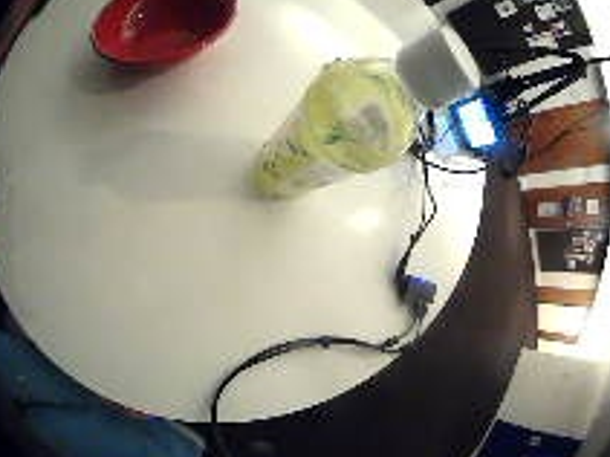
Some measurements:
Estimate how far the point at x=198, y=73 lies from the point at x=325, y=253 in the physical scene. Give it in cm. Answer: 25.9 cm
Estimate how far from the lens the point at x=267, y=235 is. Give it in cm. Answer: 23.7 cm
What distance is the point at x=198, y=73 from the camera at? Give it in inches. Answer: 7.8 in
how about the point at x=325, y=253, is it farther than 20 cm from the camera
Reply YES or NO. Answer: YES
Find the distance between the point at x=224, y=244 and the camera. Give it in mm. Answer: 217 mm
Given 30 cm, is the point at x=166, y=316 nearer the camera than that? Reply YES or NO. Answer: YES
